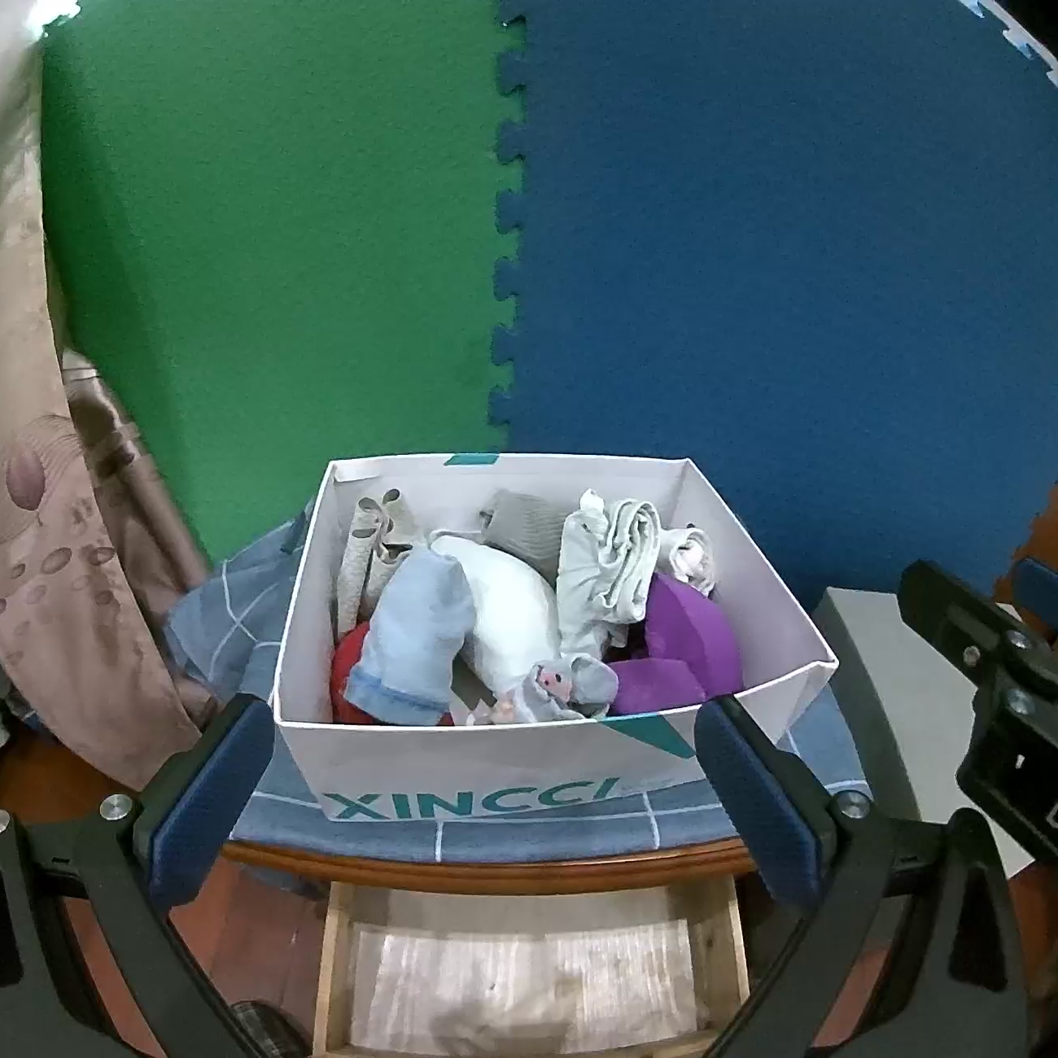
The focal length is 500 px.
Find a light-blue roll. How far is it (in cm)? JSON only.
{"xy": [414, 642], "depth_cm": 25.8}
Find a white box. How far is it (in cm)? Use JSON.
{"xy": [771, 618], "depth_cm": 28.2}
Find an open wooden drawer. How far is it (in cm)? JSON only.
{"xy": [529, 968], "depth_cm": 34.2}
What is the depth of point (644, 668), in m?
0.260
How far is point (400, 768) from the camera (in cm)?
21.3
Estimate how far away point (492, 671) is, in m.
0.294
